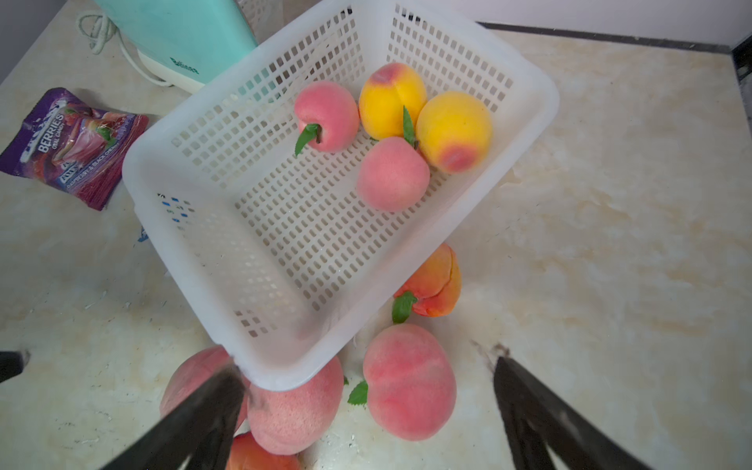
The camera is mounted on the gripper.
the wrinkled peach at <408, 374> width estimate:
7.1 cm
the wrinkled peach at <408, 374>/the white slotted plastic basket farther from lens:
the white slotted plastic basket
the large yellow peach at <393, 90> span across:
7.0 cm
